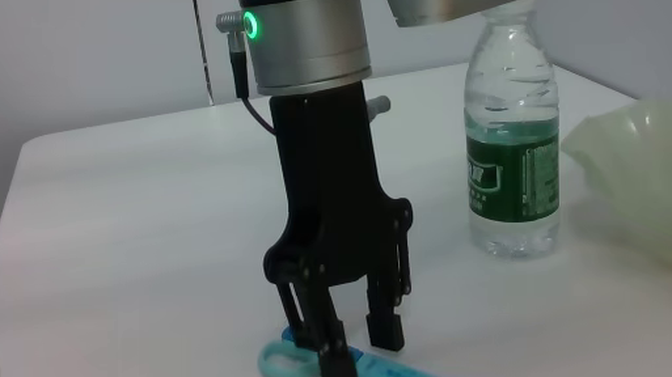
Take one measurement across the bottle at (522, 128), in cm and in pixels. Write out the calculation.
True size: about 5.7 cm
Edges: (466, 128), (558, 128)
Size in pixels = 558 - 466 = 92 px
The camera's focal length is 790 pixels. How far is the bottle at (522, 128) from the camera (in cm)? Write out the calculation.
Distance = focal length * true size / size in pixels = 790 * 5.7 / 92 = 48.9 cm
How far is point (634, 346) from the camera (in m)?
0.428
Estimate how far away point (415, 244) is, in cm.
55.5
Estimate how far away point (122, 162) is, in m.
0.753
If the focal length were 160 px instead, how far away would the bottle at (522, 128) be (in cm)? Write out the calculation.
Distance = focal length * true size / size in pixels = 160 * 5.7 / 92 = 9.9 cm
